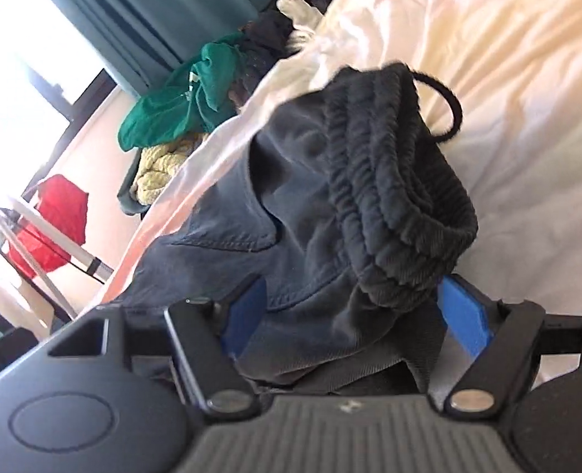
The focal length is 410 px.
### How far off is the elastic waistband at (x=395, y=195) from the surface at (x=248, y=129) (inches)? No need to be exact.
20

### The surface at (x=522, y=28) nearer to the lens than the elastic waistband at (x=395, y=195)?
no

### Give me the range from the camera to the surface at (x=161, y=175). [inches] No need to be exact.
57

### What's the depth to the surface at (x=190, y=134) (inches)? No need to be exact.
57

### Please report the distance between the lens and the surface at (x=178, y=145). [inches] No need to be exact.
58

### depth of the surface at (x=248, y=129)
[inches] No need to be exact.
24

